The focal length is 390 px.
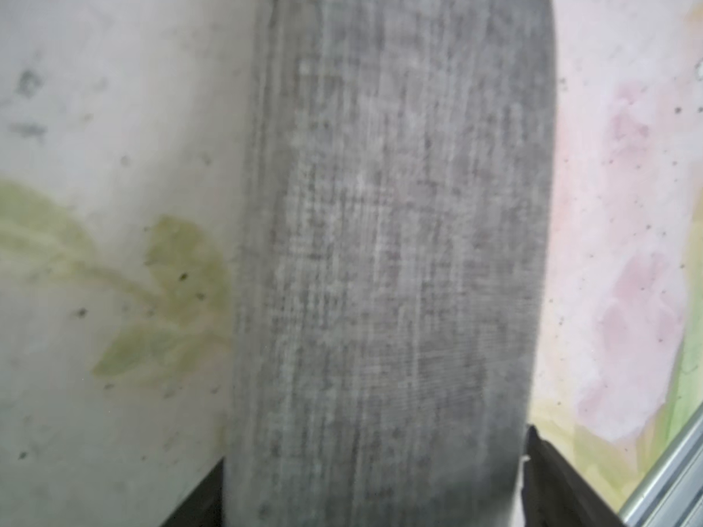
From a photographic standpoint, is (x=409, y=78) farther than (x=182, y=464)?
No

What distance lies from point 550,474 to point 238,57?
0.104 meters

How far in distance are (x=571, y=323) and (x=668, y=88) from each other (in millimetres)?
87

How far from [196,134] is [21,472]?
2.89 inches

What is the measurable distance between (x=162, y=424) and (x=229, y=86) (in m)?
0.072

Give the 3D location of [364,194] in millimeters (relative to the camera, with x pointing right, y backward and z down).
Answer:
(2, -62, -11)

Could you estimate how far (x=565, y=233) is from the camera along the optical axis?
0.405 ft

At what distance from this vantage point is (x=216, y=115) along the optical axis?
0.275 feet

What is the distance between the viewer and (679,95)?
0.129 metres

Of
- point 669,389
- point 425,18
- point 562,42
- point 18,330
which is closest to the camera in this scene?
point 425,18

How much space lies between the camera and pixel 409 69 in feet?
0.196

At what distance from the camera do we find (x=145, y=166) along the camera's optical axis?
0.082 m

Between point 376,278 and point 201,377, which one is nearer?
point 376,278

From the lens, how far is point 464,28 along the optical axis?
0.202 ft

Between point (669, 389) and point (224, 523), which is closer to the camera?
point (224, 523)

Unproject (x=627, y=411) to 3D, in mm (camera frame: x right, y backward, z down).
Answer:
(118, -156, 59)

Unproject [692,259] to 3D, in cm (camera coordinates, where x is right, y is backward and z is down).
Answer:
(14.6, -15.1, -0.2)

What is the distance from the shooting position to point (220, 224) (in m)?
0.089

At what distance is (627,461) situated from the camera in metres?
0.163

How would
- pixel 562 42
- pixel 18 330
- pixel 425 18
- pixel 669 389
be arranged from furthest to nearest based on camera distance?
pixel 669 389, pixel 562 42, pixel 18 330, pixel 425 18

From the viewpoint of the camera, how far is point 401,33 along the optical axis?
0.059m

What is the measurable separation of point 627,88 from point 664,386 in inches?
4.92

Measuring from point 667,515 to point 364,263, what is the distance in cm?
22.7
